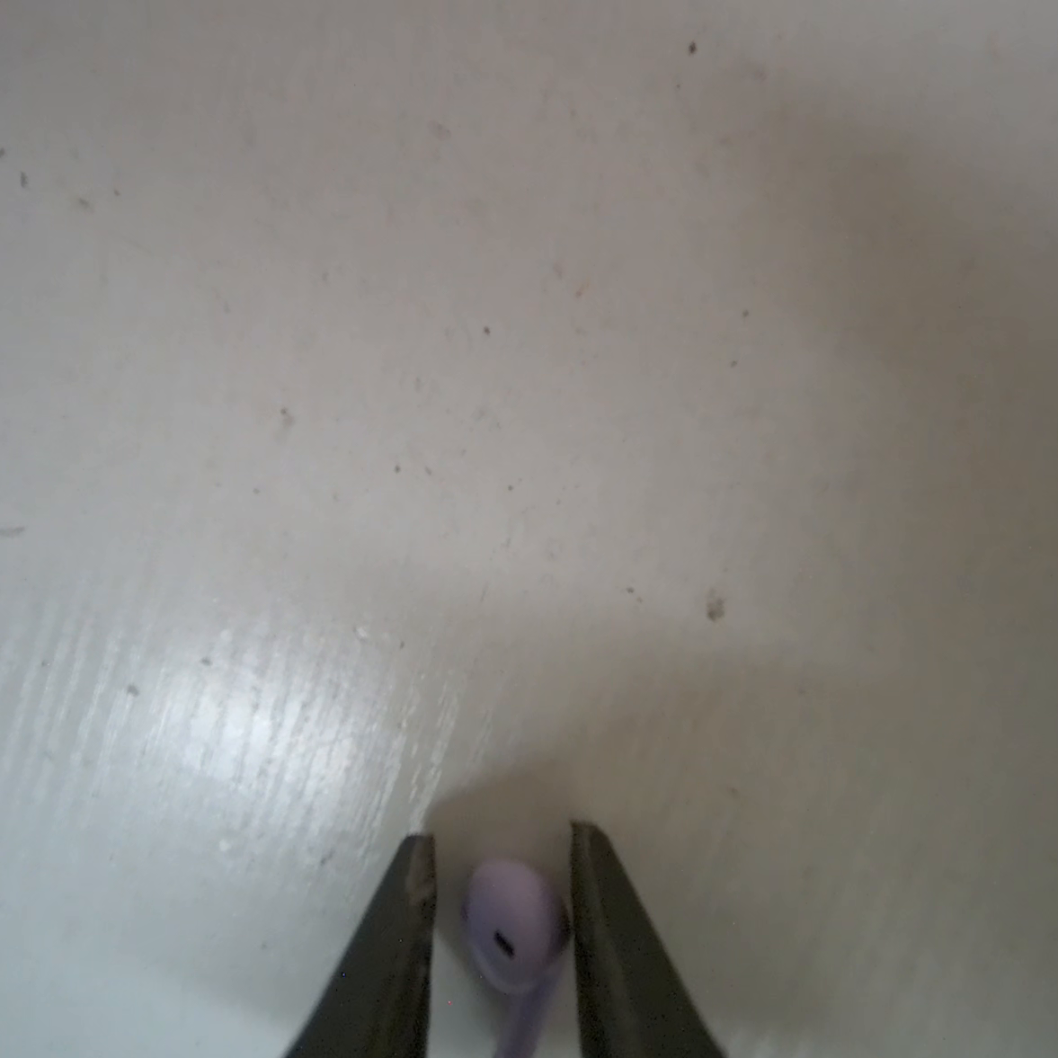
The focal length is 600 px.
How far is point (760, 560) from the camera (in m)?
0.096
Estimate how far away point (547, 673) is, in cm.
9.7
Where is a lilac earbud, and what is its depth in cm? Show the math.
Location: (514, 911)
Endpoints: (502, 859), (540, 1032)
Apparent span = sqrt((540 - 502)^2 + (1032 - 859)^2) = 177 px
True span: about 2.7 cm
Depth = focal length * true span / apparent span = 600 * 2.7 / 177 = 9.2 cm
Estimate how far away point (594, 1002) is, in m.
0.084
